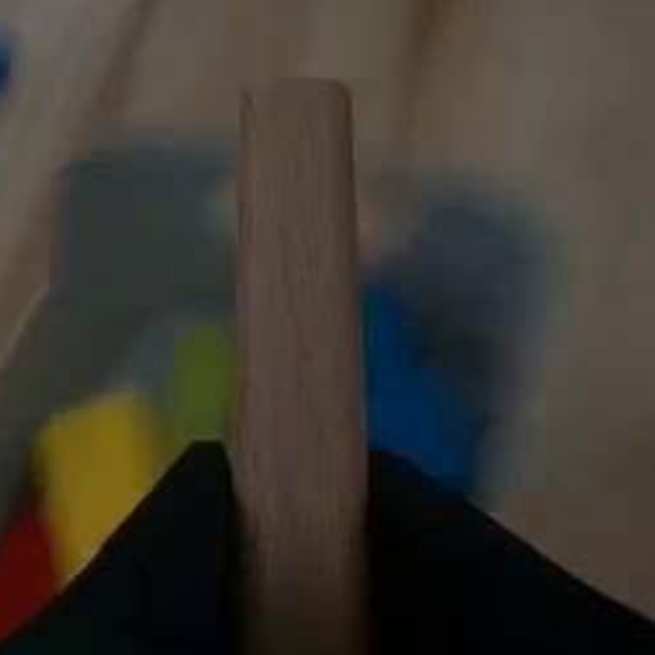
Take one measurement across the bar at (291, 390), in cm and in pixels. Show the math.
True span ≈ 1.4 cm
Opposite edges: (239, 390), (361, 390)
Apparent span = 361 - 239 = 122 px
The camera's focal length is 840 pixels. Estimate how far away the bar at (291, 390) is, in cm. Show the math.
Distance = focal length * true span / apparent span = 840 * 1.4 / 122 = 9.6 cm
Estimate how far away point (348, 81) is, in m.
0.36
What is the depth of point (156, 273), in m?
0.25
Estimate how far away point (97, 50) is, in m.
0.41
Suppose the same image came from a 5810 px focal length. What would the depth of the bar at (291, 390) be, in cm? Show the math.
Distance = focal length * true span / apparent span = 5810 * 1.4 / 122 = 66.7 cm
